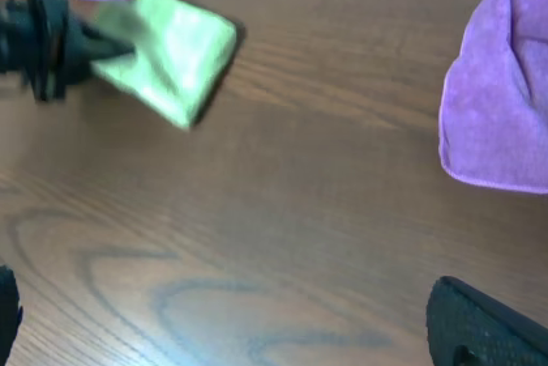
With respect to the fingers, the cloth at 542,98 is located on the right.
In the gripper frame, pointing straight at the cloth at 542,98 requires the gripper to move down.
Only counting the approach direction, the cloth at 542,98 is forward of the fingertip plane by 27.4 cm.
